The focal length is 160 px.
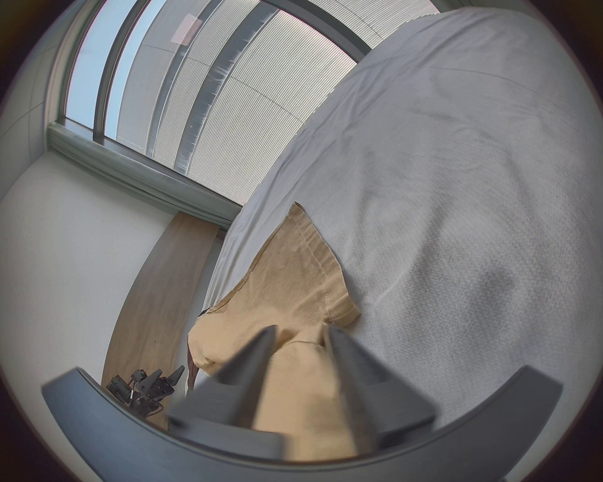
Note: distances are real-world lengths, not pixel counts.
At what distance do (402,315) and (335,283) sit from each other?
0.06 metres

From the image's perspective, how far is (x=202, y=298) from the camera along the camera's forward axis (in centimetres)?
93.9

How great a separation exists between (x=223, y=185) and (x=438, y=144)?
52.41 inches

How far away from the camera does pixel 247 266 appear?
0.43m

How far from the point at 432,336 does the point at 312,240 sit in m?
0.16

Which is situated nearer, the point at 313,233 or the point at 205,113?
the point at 313,233

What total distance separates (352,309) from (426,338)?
0.183ft

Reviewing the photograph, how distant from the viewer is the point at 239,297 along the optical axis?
0.37 metres

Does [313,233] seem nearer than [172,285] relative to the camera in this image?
Yes

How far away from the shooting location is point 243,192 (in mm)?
1212

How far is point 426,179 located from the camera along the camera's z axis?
0.11 metres

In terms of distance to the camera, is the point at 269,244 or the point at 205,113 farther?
the point at 205,113

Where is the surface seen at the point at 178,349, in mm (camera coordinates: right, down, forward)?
(-686, 601, 667)

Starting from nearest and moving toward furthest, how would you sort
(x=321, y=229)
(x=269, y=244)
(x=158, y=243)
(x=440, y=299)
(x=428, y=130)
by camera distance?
(x=440, y=299)
(x=428, y=130)
(x=321, y=229)
(x=269, y=244)
(x=158, y=243)

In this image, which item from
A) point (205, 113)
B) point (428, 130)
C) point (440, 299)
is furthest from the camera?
point (205, 113)

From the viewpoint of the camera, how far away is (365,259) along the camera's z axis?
0.14 metres

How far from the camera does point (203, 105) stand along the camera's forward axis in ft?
2.46

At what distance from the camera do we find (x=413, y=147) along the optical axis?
0.427 ft

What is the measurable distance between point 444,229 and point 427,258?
2.3 centimetres

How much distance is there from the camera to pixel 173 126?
80.9 centimetres

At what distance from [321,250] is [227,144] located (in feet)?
3.76

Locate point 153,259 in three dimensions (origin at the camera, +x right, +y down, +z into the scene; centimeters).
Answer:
(-98.7, 12.5, 84.8)

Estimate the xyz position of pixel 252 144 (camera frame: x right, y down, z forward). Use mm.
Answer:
(-331, -649, 972)
